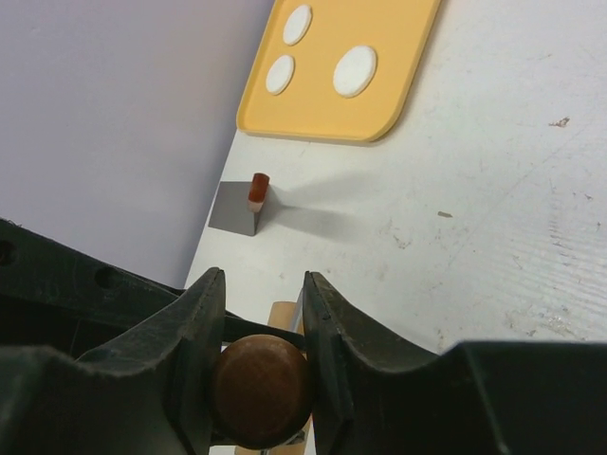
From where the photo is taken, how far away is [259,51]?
1.958ft

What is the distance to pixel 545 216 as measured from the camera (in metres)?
0.263

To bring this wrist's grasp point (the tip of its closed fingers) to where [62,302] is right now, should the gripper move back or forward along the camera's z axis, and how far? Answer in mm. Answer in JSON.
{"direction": "back", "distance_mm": 20}

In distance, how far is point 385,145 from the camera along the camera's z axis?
0.381m

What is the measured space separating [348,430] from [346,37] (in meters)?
0.461

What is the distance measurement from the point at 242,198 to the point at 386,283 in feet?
0.909

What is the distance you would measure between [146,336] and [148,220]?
21.80 inches

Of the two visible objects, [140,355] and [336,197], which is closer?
[140,355]

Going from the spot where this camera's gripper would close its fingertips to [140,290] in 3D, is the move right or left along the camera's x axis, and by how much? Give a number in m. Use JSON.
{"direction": "left", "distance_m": 0.044}

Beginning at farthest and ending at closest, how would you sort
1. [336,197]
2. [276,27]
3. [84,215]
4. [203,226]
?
[203,226], [276,27], [84,215], [336,197]

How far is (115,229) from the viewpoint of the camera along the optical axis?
0.572m

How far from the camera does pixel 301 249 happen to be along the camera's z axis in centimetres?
43.5

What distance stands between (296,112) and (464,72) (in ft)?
0.711

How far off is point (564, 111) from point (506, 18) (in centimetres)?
9.8

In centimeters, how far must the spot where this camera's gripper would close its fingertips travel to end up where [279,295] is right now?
30.1

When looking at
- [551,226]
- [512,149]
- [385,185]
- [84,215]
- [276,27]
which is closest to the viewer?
[551,226]

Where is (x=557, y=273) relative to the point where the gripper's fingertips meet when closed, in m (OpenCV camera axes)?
(0.162, 0.009, 0.101)

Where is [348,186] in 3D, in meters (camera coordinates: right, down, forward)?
(0.043, -0.040, 0.403)

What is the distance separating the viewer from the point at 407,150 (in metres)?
0.360

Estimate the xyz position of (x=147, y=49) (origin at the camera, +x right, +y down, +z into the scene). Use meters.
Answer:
(-0.215, -0.244, 0.547)

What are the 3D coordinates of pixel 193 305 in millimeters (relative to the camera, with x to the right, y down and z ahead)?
(-28, 20, 103)

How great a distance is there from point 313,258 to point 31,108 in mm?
396

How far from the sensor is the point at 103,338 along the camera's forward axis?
0.512 ft

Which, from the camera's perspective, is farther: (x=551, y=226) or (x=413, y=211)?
(x=413, y=211)

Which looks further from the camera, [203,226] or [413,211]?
[203,226]

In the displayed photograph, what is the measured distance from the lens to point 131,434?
53 millimetres

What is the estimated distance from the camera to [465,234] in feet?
0.983
